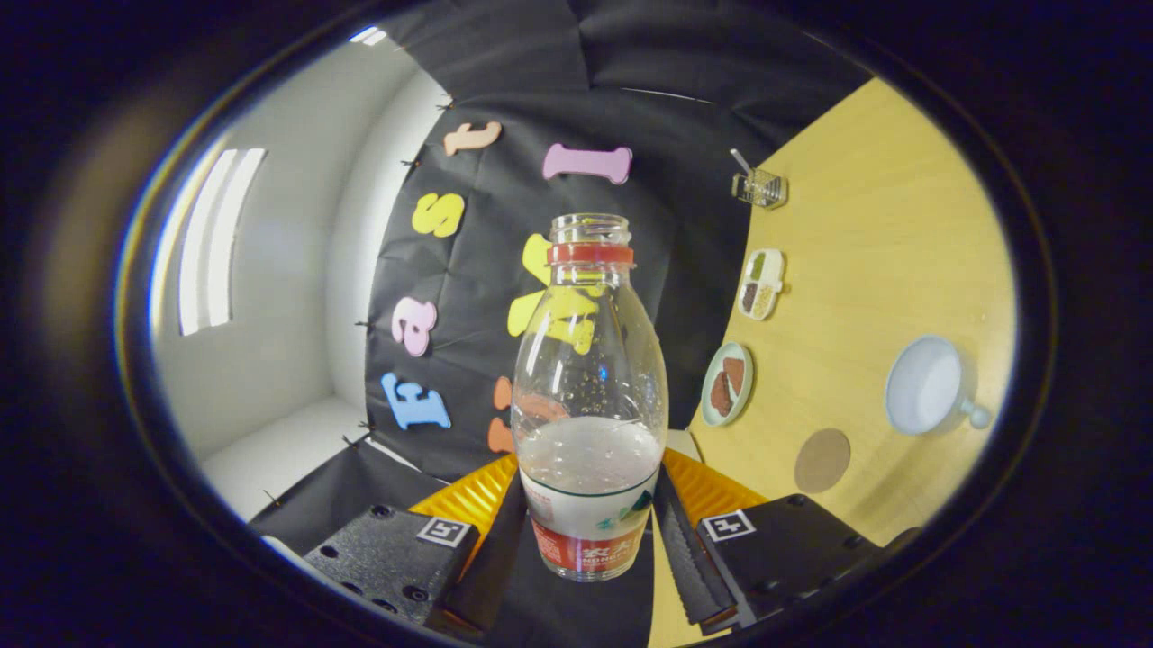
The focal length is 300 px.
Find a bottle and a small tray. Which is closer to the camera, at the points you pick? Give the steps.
Bottle: at (590, 385), depth ≈ 9.3 cm
Small tray: at (730, 352), depth ≈ 59.5 cm
Compare the depths: 9.3 < 59.5
Closer to the camera: bottle
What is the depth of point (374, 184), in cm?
106.8
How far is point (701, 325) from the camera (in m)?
0.75
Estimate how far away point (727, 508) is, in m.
0.08
